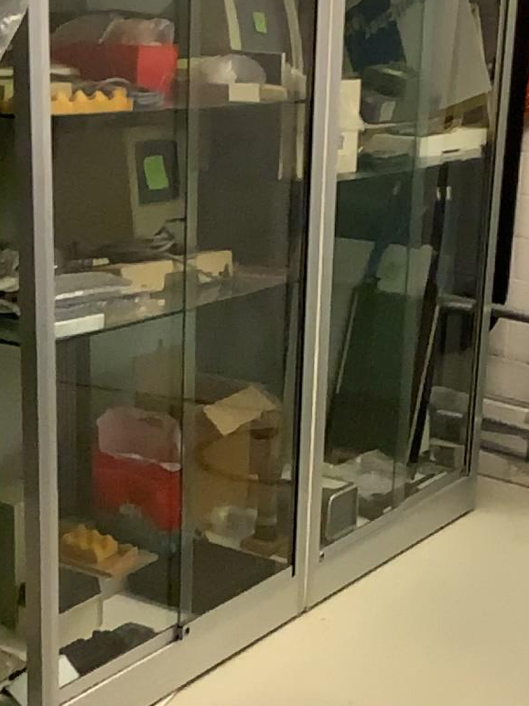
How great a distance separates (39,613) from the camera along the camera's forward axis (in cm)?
290

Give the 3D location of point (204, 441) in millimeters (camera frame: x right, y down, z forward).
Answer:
(-156, 232, 3791)

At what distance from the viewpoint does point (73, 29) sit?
302cm

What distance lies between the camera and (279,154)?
370 cm

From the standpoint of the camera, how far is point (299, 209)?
3.74m

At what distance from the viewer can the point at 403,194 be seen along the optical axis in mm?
4447

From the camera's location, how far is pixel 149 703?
3.23 meters

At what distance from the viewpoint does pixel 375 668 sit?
3.45 metres

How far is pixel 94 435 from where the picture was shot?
142 inches

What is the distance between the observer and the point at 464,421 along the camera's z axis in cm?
496
